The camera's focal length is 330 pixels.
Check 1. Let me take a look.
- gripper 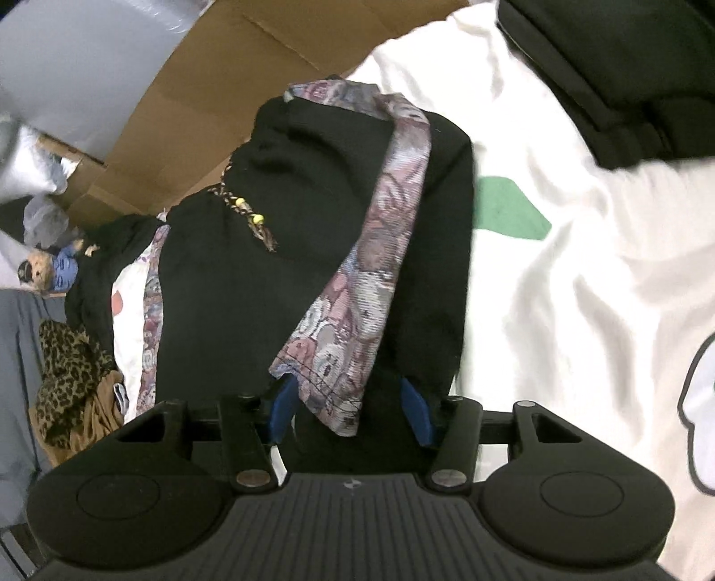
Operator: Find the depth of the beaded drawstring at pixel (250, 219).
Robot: 34.0 cm.
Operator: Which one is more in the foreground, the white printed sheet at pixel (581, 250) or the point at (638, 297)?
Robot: The point at (638, 297).
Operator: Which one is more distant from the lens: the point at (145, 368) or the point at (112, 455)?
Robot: The point at (145, 368).
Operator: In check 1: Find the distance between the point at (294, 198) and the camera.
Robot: 30.6 cm.
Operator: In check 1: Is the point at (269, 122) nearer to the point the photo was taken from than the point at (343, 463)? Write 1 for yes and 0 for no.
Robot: 0
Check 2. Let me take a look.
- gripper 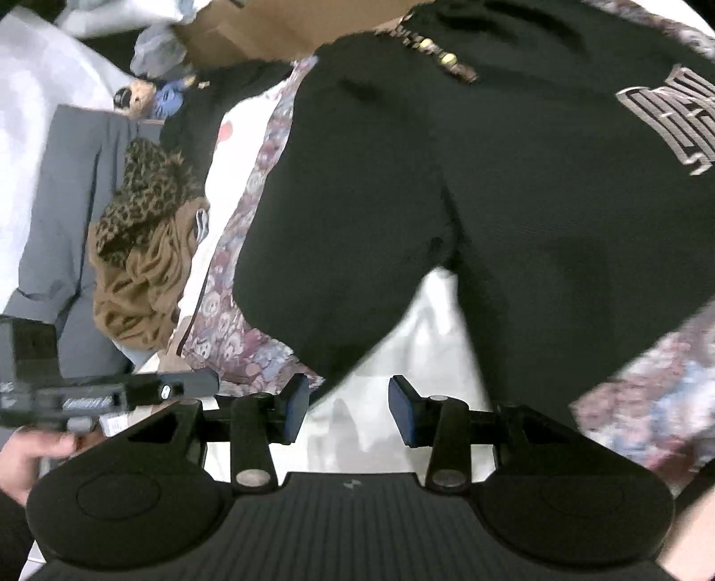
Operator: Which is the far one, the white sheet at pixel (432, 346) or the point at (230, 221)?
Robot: The point at (230, 221).
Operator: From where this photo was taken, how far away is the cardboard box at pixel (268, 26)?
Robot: 54.7 cm.
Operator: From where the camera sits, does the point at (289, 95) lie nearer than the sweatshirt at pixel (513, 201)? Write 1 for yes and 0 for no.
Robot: 0
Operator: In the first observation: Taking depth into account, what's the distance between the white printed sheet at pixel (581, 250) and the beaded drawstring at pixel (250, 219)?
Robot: 30.9 cm.
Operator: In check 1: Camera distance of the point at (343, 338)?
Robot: 19.6 cm.
